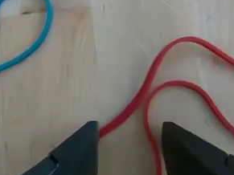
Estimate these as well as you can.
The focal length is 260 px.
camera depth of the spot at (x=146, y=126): 11.1 cm
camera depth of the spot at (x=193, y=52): 11.8 cm
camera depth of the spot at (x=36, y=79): 11.7 cm
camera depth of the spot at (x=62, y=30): 12.1 cm
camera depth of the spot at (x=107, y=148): 11.1 cm
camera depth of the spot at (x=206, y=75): 11.6 cm
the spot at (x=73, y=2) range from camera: 12.3 cm
